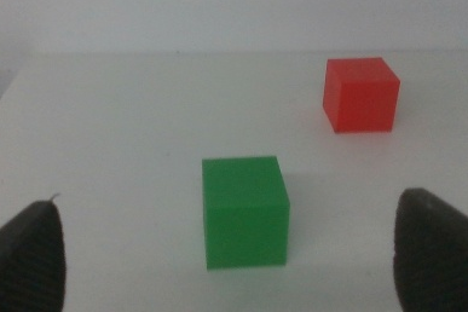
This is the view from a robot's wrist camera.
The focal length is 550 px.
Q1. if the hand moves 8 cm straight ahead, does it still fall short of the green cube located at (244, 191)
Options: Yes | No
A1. Yes

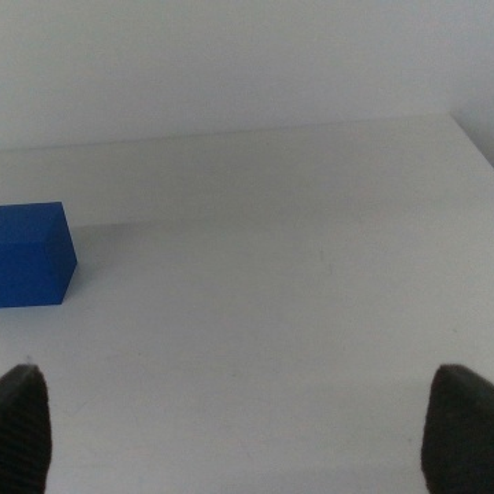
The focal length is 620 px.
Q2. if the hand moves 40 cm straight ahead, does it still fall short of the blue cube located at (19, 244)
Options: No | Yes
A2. No

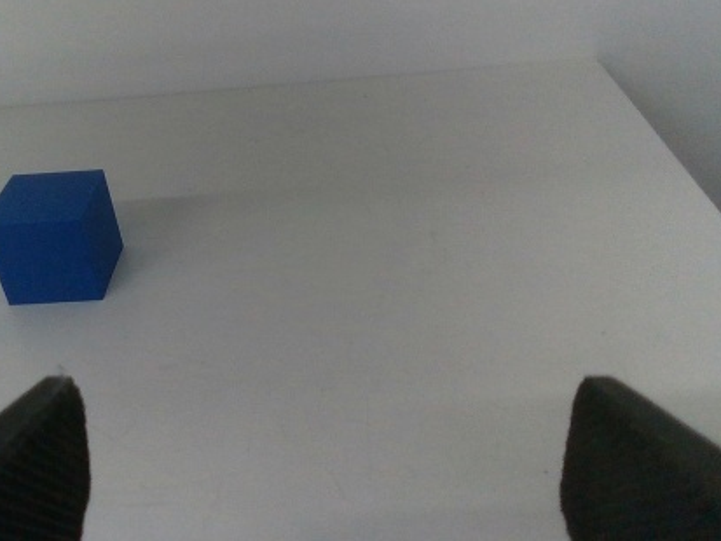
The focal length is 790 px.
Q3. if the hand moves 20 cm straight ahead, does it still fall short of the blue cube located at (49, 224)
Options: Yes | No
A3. Yes

